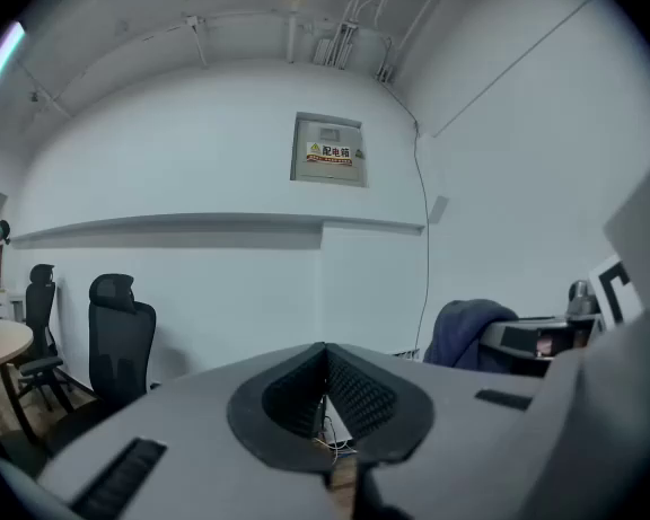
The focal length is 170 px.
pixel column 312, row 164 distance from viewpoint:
95 centimeters
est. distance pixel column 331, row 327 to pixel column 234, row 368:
88 centimeters
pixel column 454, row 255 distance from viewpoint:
90 centimeters
